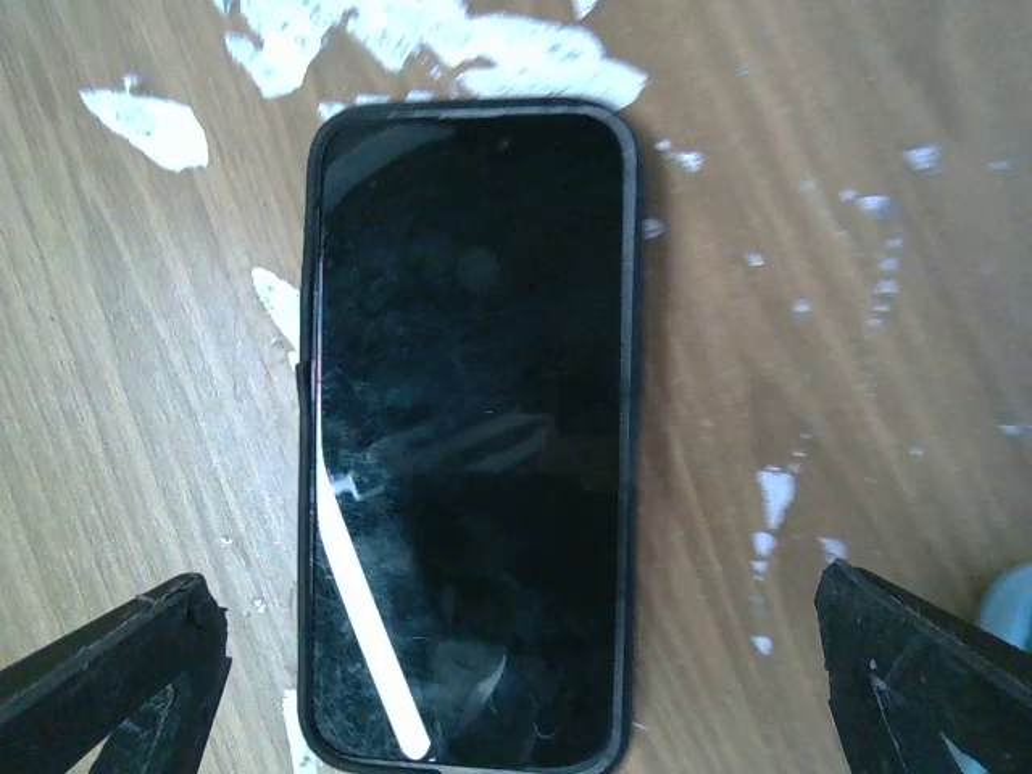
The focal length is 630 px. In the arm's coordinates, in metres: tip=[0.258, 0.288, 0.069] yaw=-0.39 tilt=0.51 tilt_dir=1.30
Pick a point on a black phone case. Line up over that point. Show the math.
Black phone case: at (557, 105)
Spot straight below the gripper: (535, 546)
Offset right in the image ≈ 0.006 m
Offset up in the image ≈ 0.100 m
Image right, in the arm's axes = (cos(yaw), sin(yaw)) = (cos(-0.39), sin(-0.39)) = (0.925, -0.380)
Image up, in the arm's axes = (-sin(yaw), cos(yaw)) = (0.380, 0.925)
Move = offset right × image right + offset up × image up = 0.006 × (0.925, -0.380) + 0.100 × (0.380, 0.925) = (0.044, 0.090) m
New position = tip + move = (0.258, 0.288) + (0.044, 0.090) = (0.302, 0.378) m
Distance to move = √(0.044² + 0.090²) = 0.100 m
Lined up already (within 0.02 m)? 0.100 ≥ 0.02, so no
